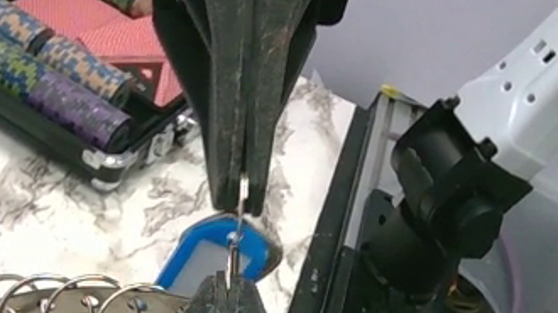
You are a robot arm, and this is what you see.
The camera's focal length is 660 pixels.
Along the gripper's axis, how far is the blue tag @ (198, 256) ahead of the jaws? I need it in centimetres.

1.7 centimetres.

